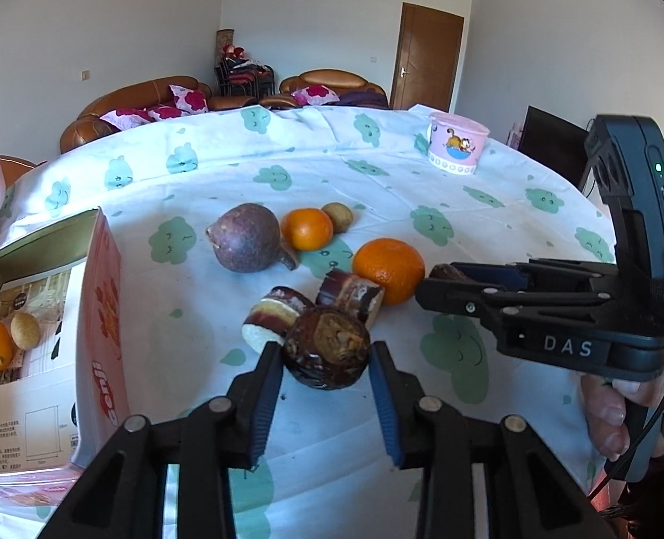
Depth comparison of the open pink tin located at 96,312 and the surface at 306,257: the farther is the surface at 306,257.
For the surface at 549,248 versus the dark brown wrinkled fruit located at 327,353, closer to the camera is the dark brown wrinkled fruit located at 327,353.
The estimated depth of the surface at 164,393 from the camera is 0.12 m.
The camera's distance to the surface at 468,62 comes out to 2.91 m.
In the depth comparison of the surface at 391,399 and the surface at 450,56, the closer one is the surface at 391,399.
